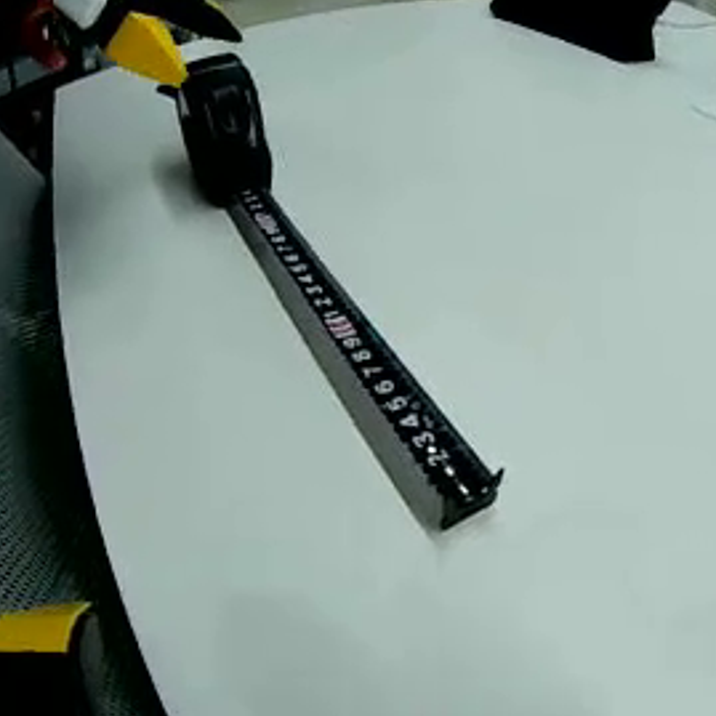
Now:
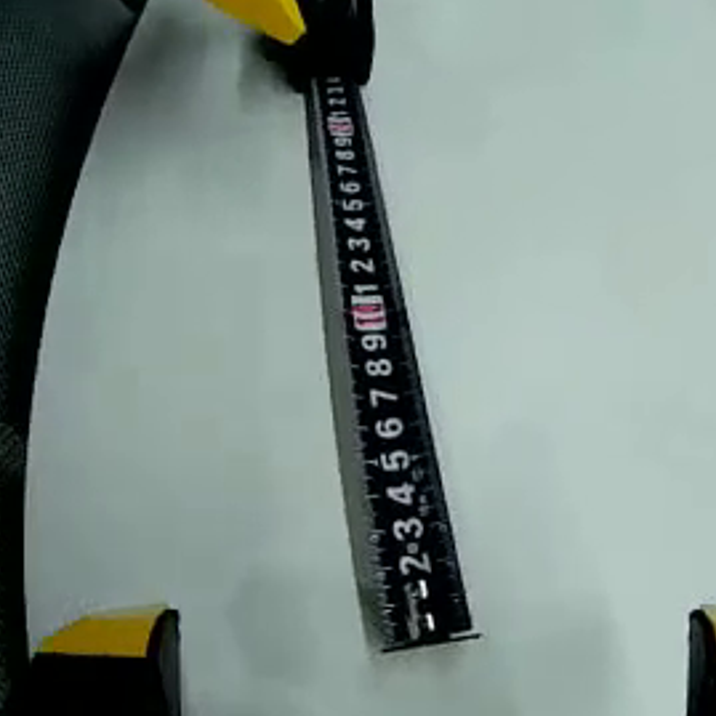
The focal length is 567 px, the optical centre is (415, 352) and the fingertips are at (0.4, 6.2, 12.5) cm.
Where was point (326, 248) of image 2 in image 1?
[299, 310]
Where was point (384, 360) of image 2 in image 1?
[387, 384]
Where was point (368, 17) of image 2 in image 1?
[260, 136]
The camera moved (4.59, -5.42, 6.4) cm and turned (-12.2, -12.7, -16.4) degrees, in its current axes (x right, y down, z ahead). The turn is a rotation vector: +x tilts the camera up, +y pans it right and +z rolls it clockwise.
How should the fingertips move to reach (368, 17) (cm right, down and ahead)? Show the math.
In image 1: (260, 136)
Lens distortion: large, but it has little effect on this depth
Corrected for the turn = (260, 136) rotated by (12.2, 12.7, 16.4) degrees = (469, -30)
Parallax in x = 469 - 368 = 101 px
Pixels from centre = 469 - 415 = 54 px
Depth = (focal length * move right - pixels from centre * move ahead) / parallax = (567 * 4.59 - 54 * 6.4) / 101 = (2602.53 - 345.6) / 101 = 2256.93 / 101 = 22.3 cm
Right of the camera: about -2.1 cm
Down from the camera: about -15.2 cm
From the fingertips = (right, down, depth) - fingertips = (-2.1, -15.2, 22.3) - (0.4, 6.2, 12.5) = (-2.5, -21.4, 9.8) cm
Would closing now pinch that exact spot? no
